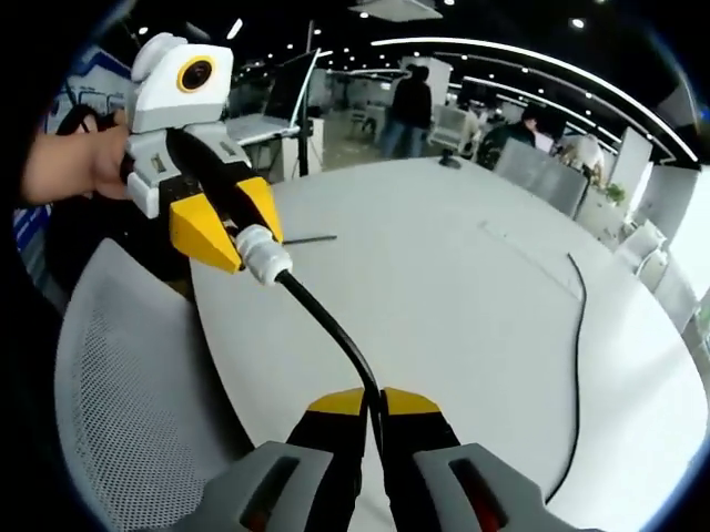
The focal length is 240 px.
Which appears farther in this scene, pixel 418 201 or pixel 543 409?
pixel 418 201

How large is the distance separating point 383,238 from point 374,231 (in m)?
0.029

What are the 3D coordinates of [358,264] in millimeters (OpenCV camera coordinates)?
(-10, -17, 368)

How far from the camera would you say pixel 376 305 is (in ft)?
1.023

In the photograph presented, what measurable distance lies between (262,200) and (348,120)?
16.719ft

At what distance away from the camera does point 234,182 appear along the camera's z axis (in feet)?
0.385

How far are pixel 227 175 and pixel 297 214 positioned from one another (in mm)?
362

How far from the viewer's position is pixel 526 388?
22.2cm

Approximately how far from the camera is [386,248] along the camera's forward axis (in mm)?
404

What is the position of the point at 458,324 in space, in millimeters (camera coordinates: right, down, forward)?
(126, 67, 297)

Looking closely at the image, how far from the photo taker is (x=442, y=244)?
43.1cm

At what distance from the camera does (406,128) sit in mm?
2687

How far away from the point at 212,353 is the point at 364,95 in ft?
17.721

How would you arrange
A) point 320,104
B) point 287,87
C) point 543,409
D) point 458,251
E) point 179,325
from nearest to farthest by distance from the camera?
point 543,409 < point 179,325 < point 458,251 < point 287,87 < point 320,104

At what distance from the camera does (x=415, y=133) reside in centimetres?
267.7

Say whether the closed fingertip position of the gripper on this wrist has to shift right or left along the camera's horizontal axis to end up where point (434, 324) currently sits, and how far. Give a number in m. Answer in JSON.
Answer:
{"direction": "right", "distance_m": 0.086}

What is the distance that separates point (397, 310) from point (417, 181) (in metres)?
0.510

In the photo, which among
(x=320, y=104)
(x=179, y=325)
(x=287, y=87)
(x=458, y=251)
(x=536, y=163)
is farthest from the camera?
(x=320, y=104)

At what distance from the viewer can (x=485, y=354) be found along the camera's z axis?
0.262 metres

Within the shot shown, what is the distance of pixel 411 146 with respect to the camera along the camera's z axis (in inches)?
111.99

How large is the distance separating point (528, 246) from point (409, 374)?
0.451 metres

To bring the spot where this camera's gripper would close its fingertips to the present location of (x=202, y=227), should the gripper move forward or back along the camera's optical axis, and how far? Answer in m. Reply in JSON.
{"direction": "back", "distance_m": 0.035}

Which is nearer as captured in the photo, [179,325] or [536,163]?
[179,325]

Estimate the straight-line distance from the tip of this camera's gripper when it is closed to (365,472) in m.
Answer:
0.126

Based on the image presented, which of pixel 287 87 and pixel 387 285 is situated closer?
pixel 387 285

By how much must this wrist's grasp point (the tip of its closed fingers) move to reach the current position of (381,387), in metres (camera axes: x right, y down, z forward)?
(0.012, 0.057, 0.103)

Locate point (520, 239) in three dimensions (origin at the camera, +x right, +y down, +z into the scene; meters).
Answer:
(0.386, -0.087, 0.487)
